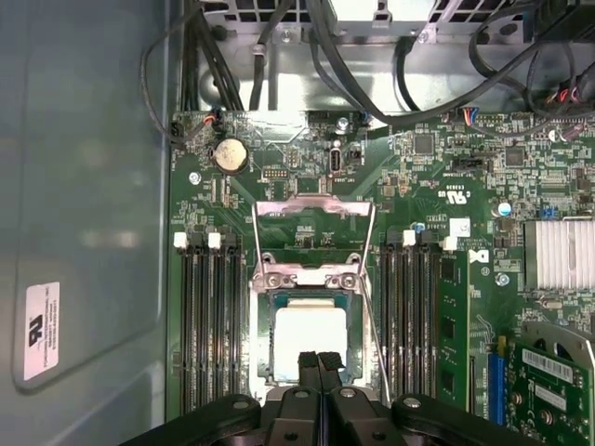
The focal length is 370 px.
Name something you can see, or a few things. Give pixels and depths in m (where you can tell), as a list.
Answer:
- cpu [309,337]: 0.224 m
- cover [312,210]
- thin wire lever [374,325]

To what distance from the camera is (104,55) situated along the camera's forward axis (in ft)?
0.531

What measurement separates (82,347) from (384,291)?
6.50 inches

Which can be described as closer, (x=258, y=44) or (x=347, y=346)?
(x=347, y=346)

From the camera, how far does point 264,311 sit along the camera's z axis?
0.759ft

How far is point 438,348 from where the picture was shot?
223 mm

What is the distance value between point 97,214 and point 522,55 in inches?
9.75

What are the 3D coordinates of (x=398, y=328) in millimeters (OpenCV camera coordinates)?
(64, 63, 230)

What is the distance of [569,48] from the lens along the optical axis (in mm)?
226

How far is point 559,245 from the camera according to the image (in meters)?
0.223

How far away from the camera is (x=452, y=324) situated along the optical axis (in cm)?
21.0

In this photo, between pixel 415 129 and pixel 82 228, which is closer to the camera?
pixel 82 228

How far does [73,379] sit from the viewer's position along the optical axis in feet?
0.467

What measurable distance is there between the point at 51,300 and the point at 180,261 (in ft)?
0.345

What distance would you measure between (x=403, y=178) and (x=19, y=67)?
0.653 ft

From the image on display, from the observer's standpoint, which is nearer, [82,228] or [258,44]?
[82,228]

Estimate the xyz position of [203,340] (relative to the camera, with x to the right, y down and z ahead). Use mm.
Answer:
(-58, 71, 232)

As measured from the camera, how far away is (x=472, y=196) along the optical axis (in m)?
0.235
